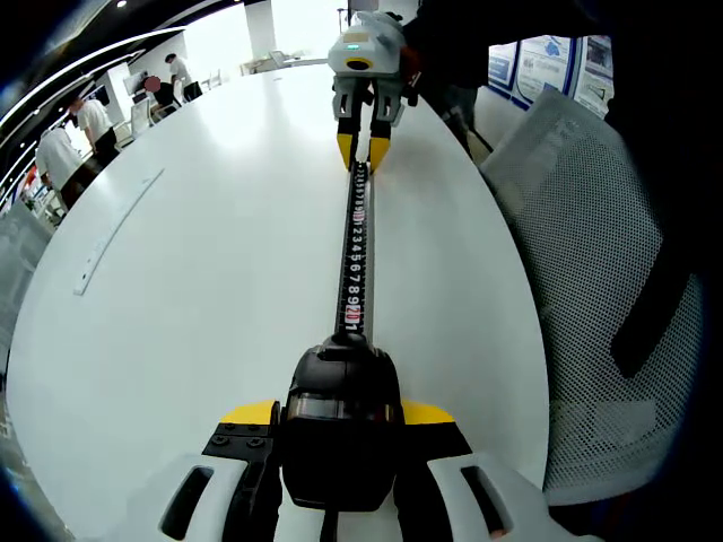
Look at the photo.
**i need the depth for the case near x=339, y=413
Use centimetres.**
7.0 cm.

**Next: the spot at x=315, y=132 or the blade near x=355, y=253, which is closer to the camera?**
The blade near x=355, y=253.

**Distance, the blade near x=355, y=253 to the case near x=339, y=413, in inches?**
6.0 in.

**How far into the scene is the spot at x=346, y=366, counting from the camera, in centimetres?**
8.8 cm.

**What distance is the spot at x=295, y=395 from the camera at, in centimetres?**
8.0 cm.

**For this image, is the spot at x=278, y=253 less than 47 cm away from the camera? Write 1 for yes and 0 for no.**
1

